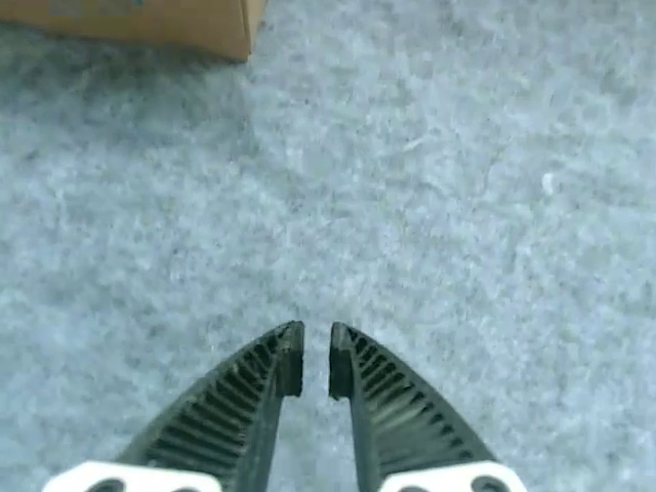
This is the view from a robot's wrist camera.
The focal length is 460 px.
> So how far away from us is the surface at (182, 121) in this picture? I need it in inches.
6.8 in
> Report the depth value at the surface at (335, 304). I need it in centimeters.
15.5 cm
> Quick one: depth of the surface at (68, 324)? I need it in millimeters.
145 mm
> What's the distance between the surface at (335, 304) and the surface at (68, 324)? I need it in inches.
3.3 in
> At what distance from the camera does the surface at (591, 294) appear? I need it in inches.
6.5 in
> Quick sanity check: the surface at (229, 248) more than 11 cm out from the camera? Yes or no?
yes
